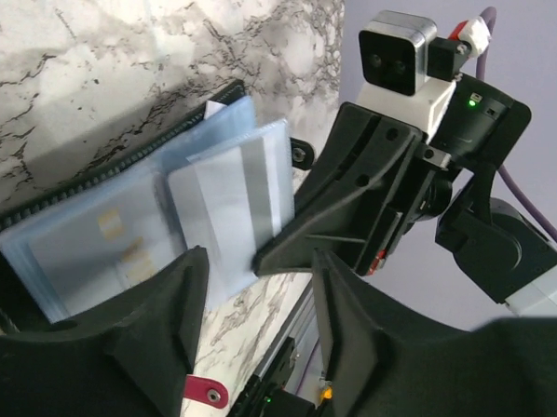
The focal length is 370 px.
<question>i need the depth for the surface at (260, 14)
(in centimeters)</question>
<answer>That's 28.0 centimeters.</answer>
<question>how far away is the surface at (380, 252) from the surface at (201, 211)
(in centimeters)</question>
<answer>Best guess: 13.2 centimeters.</answer>
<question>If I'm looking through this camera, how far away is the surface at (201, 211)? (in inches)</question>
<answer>Depth: 6.4 inches.</answer>
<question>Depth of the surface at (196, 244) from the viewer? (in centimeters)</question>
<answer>Approximately 16.9 centimeters.</answer>
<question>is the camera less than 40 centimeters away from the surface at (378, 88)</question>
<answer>Yes</answer>
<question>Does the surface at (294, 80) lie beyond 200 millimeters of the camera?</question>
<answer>Yes</answer>
